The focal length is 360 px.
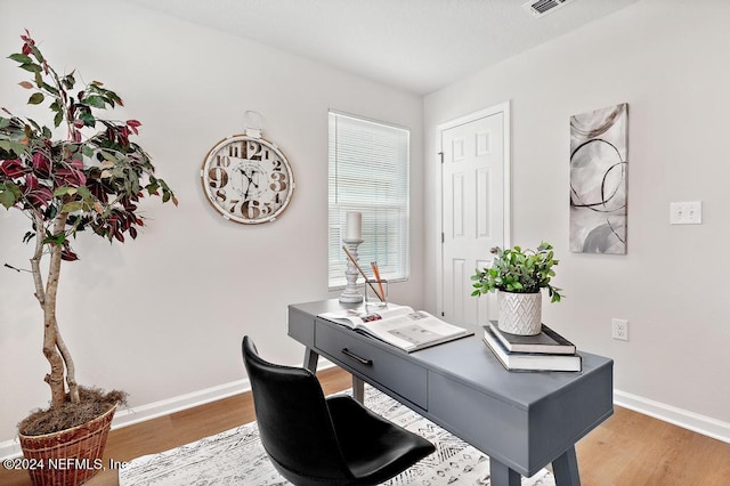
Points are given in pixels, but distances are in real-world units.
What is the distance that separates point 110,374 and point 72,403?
50 cm

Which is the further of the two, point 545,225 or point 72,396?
point 545,225

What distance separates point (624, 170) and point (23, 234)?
3481mm

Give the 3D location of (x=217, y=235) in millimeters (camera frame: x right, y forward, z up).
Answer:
(-1018, 2498, 51)

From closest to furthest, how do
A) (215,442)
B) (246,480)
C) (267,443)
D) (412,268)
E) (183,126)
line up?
(267,443)
(246,480)
(215,442)
(183,126)
(412,268)

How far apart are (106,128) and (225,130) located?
0.72 meters

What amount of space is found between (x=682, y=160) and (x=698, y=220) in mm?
358

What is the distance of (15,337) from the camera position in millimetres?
1901

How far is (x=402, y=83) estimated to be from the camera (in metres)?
3.40

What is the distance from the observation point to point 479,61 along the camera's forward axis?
299 centimetres

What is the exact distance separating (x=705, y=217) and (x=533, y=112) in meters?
1.31

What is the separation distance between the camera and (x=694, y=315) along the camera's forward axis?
2.07 meters

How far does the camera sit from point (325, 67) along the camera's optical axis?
2998 millimetres

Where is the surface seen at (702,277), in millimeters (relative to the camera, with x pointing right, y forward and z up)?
(1892, 2035, -195)

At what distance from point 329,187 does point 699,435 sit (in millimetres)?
2847

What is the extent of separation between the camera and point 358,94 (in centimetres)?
321

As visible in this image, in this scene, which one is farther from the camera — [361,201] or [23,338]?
[361,201]

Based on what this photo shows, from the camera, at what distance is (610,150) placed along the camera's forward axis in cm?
234

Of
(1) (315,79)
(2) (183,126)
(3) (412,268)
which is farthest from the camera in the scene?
(3) (412,268)

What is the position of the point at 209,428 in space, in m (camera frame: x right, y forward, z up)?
(-0.92, 2.14, -1.09)

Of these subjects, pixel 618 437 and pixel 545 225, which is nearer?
pixel 618 437

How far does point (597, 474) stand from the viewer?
169 cm

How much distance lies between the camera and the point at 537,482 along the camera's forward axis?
1649 mm
